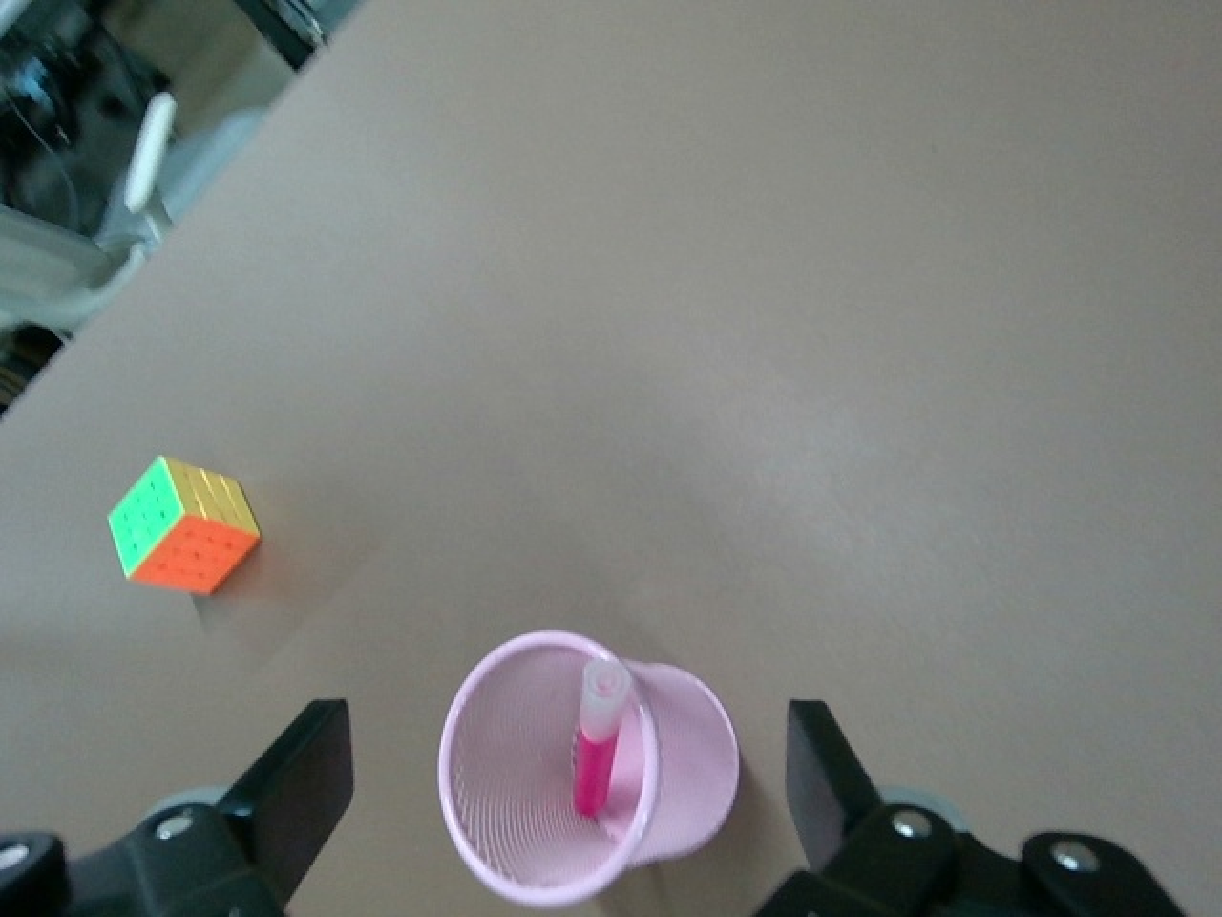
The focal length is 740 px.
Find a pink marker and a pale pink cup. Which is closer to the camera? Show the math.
Pink marker: at (598, 742), depth: about 26.4 cm
Pale pink cup: at (678, 786), depth: about 31.1 cm
Comparison: 26.4 < 31.1
Closer: pink marker
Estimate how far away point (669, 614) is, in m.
0.357
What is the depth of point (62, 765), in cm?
53.0
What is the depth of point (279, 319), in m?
0.578
